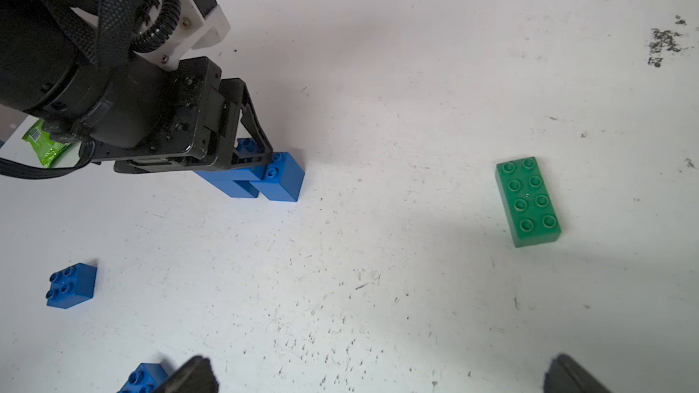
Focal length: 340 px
(1) If we cropped this photo down to only its right half, would the small blue brick near [72, 282] still be in it?
Solution: no
(2) If this shot were displayed mirrored, like a selfie preview, is the small blue brick near [72, 282] on the right or left of the green oblong studded brick near [531, 216]?
Solution: right
(3) Scanning the photo bottom row first and moving up, which gets encountered later, the small blue brick near [72, 282] or the green oblong studded brick near [531, 216]?
Solution: the green oblong studded brick
(4) Measured horizontally, which side edge of the photo is a shorter distance from the green oblong studded brick near [531, 216]: right or left?
Solution: right
